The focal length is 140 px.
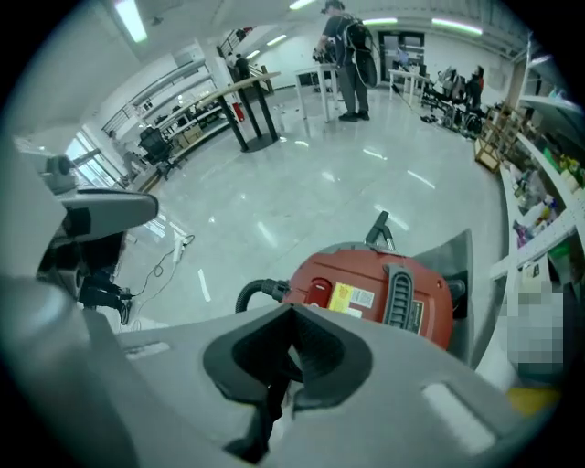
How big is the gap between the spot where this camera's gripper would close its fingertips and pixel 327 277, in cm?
11.5

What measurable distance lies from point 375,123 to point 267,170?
5.179 feet

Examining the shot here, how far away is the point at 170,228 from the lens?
1151 mm

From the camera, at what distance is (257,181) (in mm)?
1122

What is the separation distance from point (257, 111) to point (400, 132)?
3593 mm

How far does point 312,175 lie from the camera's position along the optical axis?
3.257 feet

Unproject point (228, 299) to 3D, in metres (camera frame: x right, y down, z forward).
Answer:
(-0.344, 0.329, 0.658)

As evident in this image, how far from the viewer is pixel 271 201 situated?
37.22 inches

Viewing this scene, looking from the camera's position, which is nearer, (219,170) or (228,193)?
(228,193)

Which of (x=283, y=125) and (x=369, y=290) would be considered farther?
(x=283, y=125)

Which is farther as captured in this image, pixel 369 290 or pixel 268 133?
pixel 268 133

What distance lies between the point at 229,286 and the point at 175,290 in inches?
19.20

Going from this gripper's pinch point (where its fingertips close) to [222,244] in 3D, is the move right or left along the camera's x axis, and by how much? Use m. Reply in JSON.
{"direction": "left", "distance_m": 0.458}

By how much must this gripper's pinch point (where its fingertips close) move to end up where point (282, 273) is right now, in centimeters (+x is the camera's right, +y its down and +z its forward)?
(-4.3, 12.7, 56.0)

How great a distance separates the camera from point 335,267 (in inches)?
8.27

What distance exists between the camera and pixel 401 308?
0.123 metres

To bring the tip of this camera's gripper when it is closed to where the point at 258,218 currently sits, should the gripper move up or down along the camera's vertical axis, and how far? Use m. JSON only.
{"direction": "up", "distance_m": 0.181}

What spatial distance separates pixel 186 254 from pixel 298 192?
0.953 meters

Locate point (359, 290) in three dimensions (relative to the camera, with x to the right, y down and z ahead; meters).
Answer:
(0.094, 0.075, 0.177)

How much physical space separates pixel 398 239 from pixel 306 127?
1.819 meters

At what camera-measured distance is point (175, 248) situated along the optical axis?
885 mm

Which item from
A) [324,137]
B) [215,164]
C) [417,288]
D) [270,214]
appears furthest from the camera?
[215,164]

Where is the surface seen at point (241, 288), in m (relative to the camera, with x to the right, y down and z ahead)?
(-0.267, 0.267, 0.673)

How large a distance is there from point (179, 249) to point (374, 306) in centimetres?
122.4

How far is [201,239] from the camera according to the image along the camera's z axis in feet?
3.069

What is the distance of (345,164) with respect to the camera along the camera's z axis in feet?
3.227

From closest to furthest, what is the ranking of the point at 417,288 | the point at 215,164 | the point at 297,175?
the point at 417,288 → the point at 297,175 → the point at 215,164
